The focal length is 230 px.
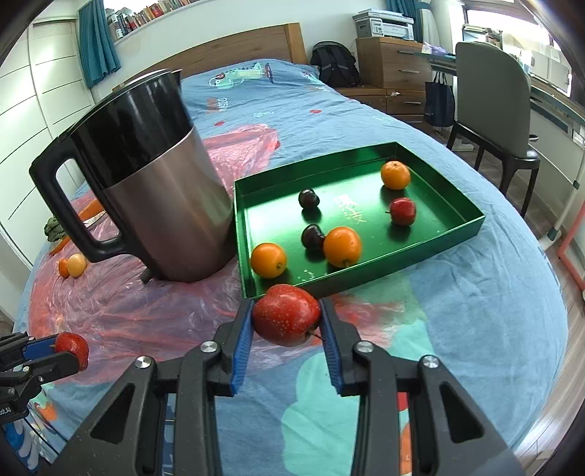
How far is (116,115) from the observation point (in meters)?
0.12

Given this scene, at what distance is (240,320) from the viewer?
3.82 inches

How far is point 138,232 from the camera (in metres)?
0.21

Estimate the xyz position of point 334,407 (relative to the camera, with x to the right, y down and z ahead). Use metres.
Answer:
(0.038, 0.127, 0.141)

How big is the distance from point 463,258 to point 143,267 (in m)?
0.43

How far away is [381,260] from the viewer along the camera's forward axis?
196mm

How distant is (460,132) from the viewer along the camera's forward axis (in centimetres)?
73.0

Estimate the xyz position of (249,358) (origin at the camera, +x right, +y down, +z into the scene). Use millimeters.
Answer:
(-32, 99, 180)

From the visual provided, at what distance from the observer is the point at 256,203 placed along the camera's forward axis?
341 mm

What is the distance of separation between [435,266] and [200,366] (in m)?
0.24

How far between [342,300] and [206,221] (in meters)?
0.17

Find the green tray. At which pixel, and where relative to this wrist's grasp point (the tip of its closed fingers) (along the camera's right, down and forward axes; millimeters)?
(366, 273), offset (75, -11, 73)

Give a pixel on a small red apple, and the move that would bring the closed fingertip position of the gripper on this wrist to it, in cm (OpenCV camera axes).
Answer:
(402,211), offset (13.6, -7.6, 10.7)

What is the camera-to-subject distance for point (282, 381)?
0.16 m

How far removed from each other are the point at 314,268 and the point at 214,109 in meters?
1.08

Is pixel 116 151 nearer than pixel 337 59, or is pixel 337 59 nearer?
pixel 116 151

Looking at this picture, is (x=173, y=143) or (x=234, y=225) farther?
(x=234, y=225)

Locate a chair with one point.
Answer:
[494,106]

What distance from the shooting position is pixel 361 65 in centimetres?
130.6

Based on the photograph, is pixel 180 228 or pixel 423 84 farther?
pixel 423 84
